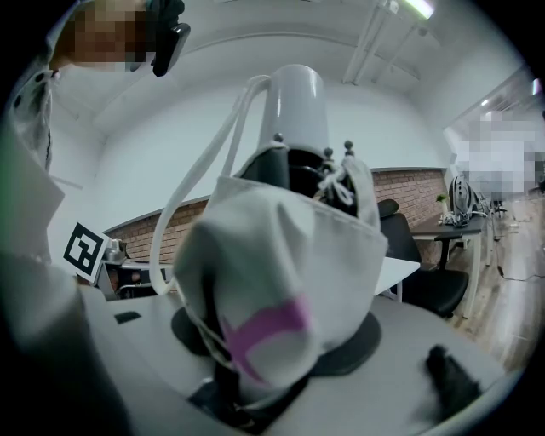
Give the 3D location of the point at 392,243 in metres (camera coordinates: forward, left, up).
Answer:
(0.808, -0.942, -0.200)

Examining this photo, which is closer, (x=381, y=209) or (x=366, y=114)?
(x=381, y=209)

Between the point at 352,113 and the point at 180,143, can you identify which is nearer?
the point at 180,143

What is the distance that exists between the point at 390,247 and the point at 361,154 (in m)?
0.836

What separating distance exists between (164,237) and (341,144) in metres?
1.824

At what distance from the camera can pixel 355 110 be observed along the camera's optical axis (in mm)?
1054

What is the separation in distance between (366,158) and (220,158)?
127.7 centimetres

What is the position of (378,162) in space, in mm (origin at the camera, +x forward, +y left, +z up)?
(967, -986, 530)

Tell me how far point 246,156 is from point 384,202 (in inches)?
48.76

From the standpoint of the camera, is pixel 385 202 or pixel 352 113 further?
pixel 352 113

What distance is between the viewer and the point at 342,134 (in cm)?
99.6

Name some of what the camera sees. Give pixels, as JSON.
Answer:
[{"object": "white tote bag", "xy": [280, 255]}]

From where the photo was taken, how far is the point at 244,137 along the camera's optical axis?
3.191 ft

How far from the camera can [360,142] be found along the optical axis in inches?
38.97

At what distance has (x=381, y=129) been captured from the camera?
1031 mm

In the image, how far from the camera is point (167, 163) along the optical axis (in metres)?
0.896

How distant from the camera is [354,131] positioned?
1007mm

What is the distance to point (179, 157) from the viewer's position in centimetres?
90.7
